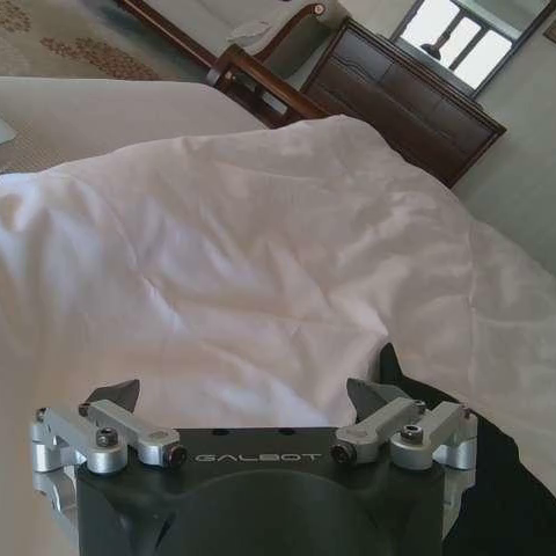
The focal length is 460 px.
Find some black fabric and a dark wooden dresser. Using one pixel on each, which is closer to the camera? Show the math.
Black fabric: pixel (510, 516), depth ≈ 37.8 cm
Dark wooden dresser: pixel (365, 78), depth ≈ 269.5 cm
Comparison: 37.8 < 269.5
Closer to the camera: black fabric
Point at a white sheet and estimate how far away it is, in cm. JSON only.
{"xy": [232, 271], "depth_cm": 43.2}
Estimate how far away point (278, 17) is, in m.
2.583
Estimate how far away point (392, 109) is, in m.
2.689
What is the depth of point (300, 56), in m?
2.851
